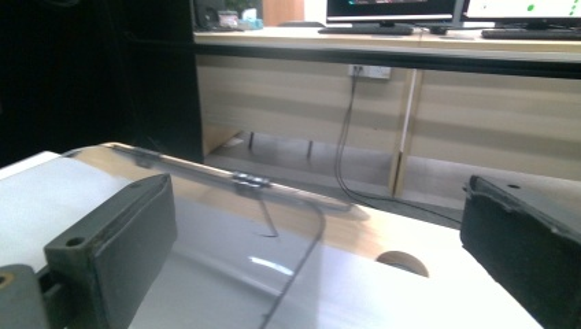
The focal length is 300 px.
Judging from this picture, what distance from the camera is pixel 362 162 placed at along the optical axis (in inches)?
70.83

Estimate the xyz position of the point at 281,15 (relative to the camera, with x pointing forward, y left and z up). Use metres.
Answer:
(3.513, 0.099, 1.754)

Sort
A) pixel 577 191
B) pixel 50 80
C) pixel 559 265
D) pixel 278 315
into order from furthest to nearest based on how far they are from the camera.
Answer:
pixel 577 191 → pixel 50 80 → pixel 278 315 → pixel 559 265

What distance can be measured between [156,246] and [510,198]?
0.297ft

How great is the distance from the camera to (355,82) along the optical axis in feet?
4.206

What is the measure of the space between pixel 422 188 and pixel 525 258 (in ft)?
5.330

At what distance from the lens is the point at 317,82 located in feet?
4.454

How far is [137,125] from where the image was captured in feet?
4.660

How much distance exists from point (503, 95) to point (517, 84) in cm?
5.3

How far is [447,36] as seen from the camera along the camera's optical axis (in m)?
1.209

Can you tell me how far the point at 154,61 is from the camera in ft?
4.091

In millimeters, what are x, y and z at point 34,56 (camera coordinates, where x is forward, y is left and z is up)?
(1078, 930, 390)

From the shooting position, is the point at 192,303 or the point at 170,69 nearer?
the point at 192,303

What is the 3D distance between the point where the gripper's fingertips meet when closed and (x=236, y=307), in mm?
162

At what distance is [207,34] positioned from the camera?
1.326 m

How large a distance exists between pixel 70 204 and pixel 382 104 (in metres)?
1.188

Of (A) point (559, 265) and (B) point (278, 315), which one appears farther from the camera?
(B) point (278, 315)

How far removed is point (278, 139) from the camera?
2.125m

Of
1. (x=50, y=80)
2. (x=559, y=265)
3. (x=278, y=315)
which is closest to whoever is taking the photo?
(x=559, y=265)

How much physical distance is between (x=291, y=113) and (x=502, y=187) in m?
1.438

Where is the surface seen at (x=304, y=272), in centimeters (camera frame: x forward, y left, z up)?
(25.5, -1.3, -9.3)

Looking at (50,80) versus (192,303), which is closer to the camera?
(192,303)

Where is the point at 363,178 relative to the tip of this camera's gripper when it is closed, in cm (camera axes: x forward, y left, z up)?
(153.6, -40.0, -7.7)

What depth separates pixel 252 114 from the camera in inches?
62.86

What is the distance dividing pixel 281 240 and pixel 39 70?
1299mm

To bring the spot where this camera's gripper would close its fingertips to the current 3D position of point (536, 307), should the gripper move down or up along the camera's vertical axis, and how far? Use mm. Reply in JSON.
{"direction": "down", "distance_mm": 25}

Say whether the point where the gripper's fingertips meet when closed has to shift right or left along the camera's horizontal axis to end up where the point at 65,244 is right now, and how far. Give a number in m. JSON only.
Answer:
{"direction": "left", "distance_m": 0.051}
